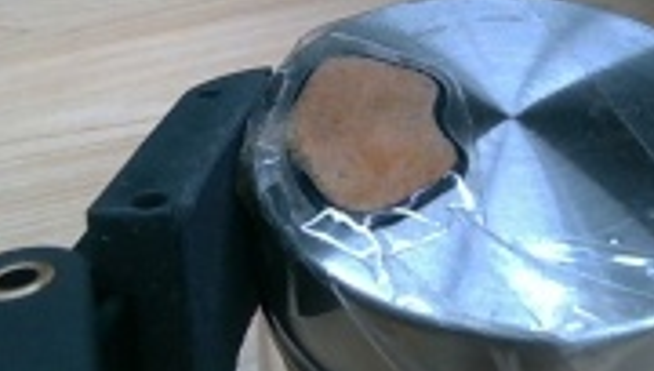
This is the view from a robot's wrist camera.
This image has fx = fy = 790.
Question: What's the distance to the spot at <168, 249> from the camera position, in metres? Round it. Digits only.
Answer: 0.07

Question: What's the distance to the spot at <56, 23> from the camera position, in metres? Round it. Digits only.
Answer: 0.30

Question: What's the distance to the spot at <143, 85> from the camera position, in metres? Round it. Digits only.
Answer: 0.27

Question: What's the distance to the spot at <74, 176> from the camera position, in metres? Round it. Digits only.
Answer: 0.24

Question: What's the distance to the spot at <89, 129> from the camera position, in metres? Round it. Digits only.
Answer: 0.26

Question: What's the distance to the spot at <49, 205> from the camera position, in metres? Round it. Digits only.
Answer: 0.23

